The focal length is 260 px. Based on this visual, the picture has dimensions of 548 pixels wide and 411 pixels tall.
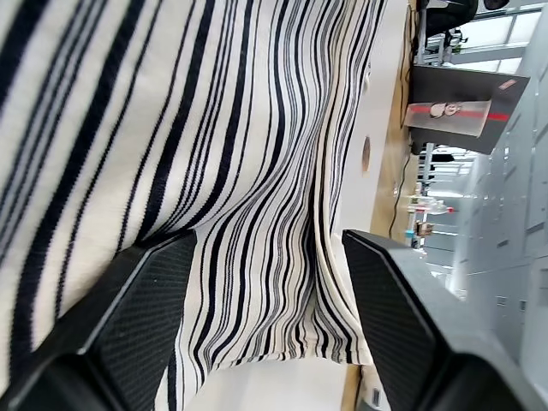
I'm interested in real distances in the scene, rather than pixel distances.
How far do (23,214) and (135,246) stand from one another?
26 millimetres

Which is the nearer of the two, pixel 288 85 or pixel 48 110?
pixel 48 110

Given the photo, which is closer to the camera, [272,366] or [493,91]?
[272,366]

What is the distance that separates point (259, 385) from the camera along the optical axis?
0.574 feet

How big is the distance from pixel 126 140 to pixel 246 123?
0.044 m

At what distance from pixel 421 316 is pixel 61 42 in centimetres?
10.5

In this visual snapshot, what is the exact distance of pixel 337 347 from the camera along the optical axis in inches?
7.72

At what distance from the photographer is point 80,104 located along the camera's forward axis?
6.5 centimetres

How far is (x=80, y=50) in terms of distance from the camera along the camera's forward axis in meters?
0.063

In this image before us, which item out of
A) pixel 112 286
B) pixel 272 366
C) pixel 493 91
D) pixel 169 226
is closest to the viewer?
pixel 112 286

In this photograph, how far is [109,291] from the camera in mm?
60

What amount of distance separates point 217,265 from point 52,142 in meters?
0.076

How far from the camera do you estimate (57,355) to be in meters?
0.048

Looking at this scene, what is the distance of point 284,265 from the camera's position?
0.168m

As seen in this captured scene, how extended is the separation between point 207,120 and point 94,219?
0.046 metres

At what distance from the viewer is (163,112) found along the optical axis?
0.250 feet

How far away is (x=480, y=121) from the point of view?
2.030ft

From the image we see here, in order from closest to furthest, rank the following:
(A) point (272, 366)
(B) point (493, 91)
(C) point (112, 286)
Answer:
1. (C) point (112, 286)
2. (A) point (272, 366)
3. (B) point (493, 91)

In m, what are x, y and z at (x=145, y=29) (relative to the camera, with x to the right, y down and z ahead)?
(-0.033, -0.051, 0.068)

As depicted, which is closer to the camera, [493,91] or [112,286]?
[112,286]

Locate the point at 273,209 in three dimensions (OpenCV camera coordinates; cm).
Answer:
(0.1, -0.7, 14.8)

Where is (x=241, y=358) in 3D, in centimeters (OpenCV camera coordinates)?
(-1.8, 7.8, 14.9)
